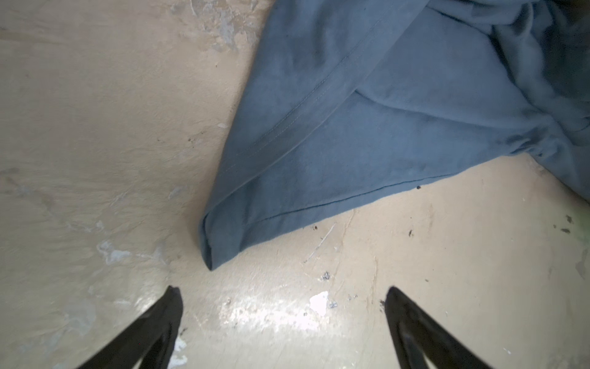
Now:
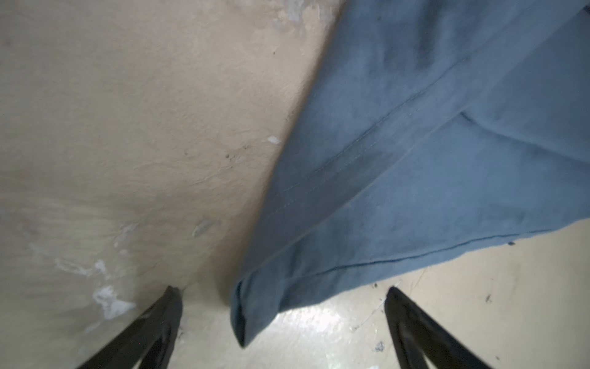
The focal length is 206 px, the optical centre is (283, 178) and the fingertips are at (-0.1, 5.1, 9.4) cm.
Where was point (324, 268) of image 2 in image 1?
[270, 214]
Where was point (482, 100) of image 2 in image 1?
[373, 83]
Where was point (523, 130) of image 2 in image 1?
[410, 103]
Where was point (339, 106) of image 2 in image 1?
[266, 97]
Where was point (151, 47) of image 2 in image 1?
[127, 70]
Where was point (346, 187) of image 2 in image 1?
[276, 151]
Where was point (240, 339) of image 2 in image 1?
[208, 264]
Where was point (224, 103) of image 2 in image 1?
[183, 103]
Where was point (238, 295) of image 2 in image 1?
[204, 231]
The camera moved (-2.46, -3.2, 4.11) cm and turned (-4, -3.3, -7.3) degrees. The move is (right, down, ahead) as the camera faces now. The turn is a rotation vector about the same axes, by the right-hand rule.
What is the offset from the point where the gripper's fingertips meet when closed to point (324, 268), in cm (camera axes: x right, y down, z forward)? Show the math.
Same point in image 1: (270, 214)
Lens distortion: small
Without the rotation = (270, 214) rotated by (4, 3.3, 7.3) degrees = (278, 198)
Parallax in y = 198 - 268 = -70 px
Pixels from centre = 198 - 178 = 20 px
Depth = (focal length * move down - pixels from centre * move ahead) / parallax = (206 * (-3.2) - 20 * 4.11) / (-70) = (-659.2 - 82.2) / (-70) = -741.4 / (-70) = 10.6 cm
Right of the camera ≈ 2.1 cm
Down from the camera ≈ 4.3 cm
Offset = (right, down, depth) - fingertips = (2.1, 4.3, 10.6) - (-0.1, 5.1, 9.4) = (2.2, -0.8, 1.2) cm
If I closed now, would that point be between the fingertips? maybe
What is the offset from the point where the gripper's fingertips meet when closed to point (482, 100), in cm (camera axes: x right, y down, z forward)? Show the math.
Same point in image 1: (373, 83)
Lens distortion: small
Without the rotation = (373, 83) rotated by (4, 3.3, 7.3) degrees = (404, 76)
Parallax in x = 404 - 482 = -78 px
Pixels from centre = 404 - 283 = 121 px
Depth = (focal length * move right - pixels from centre * move ahead) / parallax = (206 * (-2.46) - 121 * 4.11) / (-78) = (-506.76 - 497.31) / (-78) = -1004.07 / (-78) = 12.9 cm
Right of the camera ≈ 12.5 cm
Down from the camera ≈ -4.5 cm
Offset = (right, down, depth) - fingertips = (12.5, -4.5, 12.9) - (-0.1, 5.1, 9.4) = (12.6, -9.6, 3.5) cm
If I closed now, would that point be between the fingertips? no
